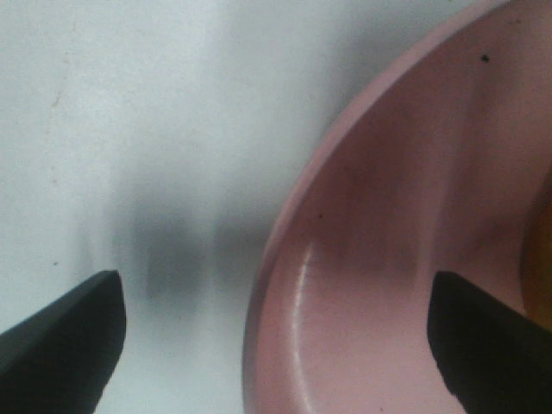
* **the burger at 542,260 horizontal offset from tool tip:** 8 cm to the right
* **gap fingertips the pink plate at 388,260:** 4 cm
* **the burger at 542,260 vertical offset from gripper line, gripper frame:** 1 cm up
